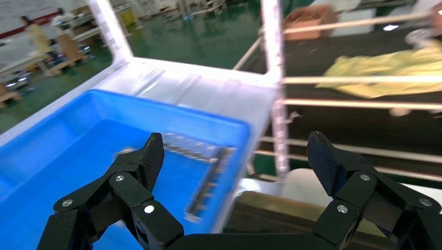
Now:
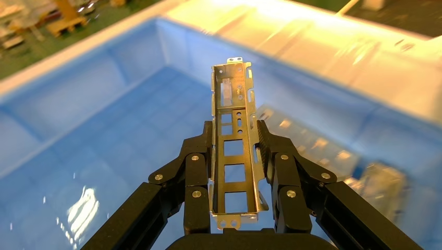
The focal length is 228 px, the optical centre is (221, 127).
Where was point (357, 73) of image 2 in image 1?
[229, 101]
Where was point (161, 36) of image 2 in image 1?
[96, 101]
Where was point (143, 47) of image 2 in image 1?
[83, 111]
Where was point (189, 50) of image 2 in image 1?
[116, 107]
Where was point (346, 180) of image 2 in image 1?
[212, 160]
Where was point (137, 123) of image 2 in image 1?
[86, 160]
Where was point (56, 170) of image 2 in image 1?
[30, 201]
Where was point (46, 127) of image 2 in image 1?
[18, 175]
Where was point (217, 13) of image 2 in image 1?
[138, 78]
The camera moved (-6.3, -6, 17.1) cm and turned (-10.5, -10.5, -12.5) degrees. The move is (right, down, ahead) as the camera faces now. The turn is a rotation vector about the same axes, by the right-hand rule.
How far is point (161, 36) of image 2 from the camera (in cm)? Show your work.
Match in image 1: (96, 101)
Lens distortion: small
With the camera's turn undone = (96, 101) rotated by (10.5, 10.5, 12.5) degrees = (154, 40)
Parallax in x = 154 − 161 = -7 px, too small to triangulate
Depth by eye ≈ 32.3 cm
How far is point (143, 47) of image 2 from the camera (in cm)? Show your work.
Match in image 1: (83, 111)
Lens distortion: small
With the camera's turn undone = (83, 111) rotated by (10.5, 10.5, 12.5) degrees = (141, 47)
Parallax in x = 141 − 143 = -2 px, too small to triangulate
Depth by eye ≈ 31.0 cm
